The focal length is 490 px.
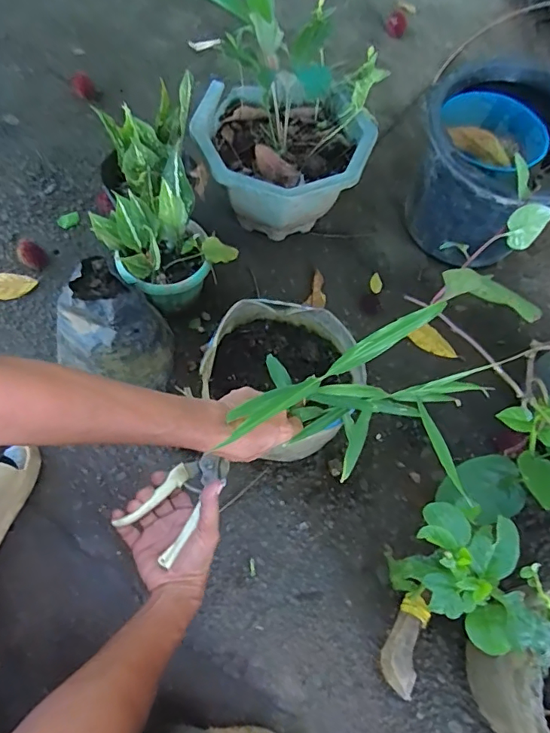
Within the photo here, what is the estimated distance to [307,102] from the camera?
834mm

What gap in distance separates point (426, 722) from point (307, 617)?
0.181 metres

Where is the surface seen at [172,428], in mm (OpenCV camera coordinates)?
(-88, 54, 412)

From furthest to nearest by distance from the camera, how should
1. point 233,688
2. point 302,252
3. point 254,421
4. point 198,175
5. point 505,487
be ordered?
point 302,252 > point 198,175 > point 505,487 > point 233,688 > point 254,421

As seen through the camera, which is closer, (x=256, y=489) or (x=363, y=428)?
(x=363, y=428)

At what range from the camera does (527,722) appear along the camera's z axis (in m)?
0.478

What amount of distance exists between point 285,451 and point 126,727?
0.356 metres

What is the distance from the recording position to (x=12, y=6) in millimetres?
1138

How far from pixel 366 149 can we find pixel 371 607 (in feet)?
2.147

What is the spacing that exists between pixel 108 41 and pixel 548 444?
112.5 cm

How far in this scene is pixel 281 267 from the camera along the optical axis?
846 millimetres

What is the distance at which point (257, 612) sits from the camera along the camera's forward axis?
0.611m

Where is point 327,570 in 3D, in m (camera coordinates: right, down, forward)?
(0.069, 0.273, 0.641)

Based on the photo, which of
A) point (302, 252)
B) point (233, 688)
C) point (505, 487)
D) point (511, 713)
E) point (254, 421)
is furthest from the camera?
point (302, 252)

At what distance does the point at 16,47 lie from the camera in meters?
1.068

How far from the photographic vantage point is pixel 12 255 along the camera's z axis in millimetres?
803

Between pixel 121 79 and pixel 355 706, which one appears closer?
pixel 355 706

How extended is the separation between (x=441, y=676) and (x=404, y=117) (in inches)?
39.39

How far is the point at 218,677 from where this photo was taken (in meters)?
0.573

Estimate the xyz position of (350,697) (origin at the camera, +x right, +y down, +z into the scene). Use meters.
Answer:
(0.092, 0.406, 0.580)

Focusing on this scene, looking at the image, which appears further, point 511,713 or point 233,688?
point 233,688

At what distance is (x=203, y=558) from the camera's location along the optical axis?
0.478 metres

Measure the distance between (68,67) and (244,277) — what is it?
613mm
